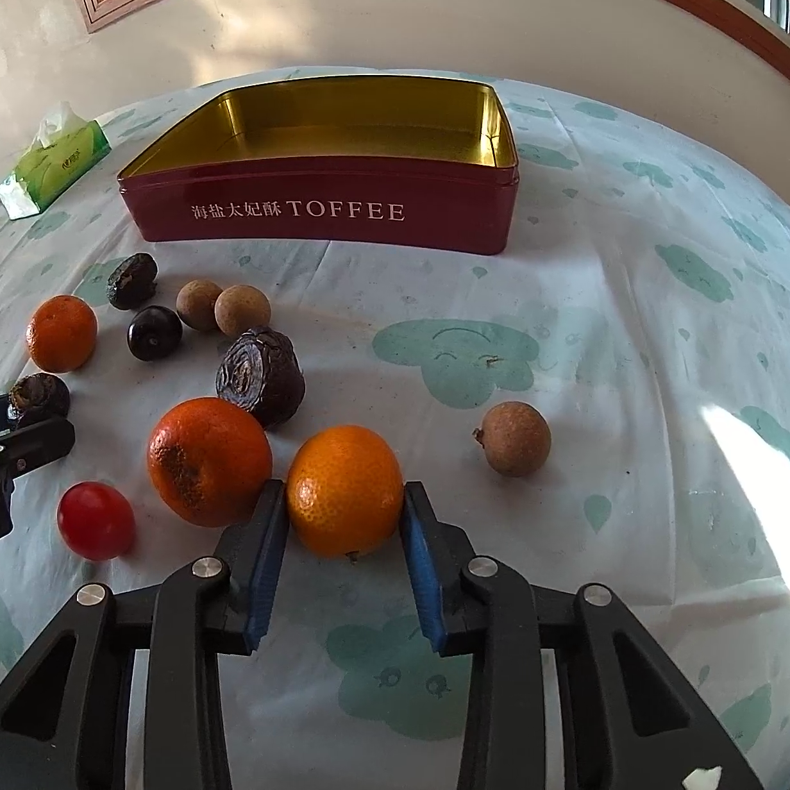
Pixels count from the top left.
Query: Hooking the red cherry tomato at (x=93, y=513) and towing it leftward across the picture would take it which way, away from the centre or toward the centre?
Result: Away from the centre
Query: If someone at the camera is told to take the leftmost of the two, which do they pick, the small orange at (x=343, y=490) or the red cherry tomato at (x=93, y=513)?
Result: The red cherry tomato
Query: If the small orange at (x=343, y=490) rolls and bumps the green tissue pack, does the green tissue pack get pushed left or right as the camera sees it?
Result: Left
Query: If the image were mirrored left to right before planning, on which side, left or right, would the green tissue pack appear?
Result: Right
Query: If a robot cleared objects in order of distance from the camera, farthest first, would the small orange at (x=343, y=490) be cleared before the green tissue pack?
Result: No
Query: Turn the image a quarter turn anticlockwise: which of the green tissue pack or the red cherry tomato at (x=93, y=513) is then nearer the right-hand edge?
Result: The red cherry tomato
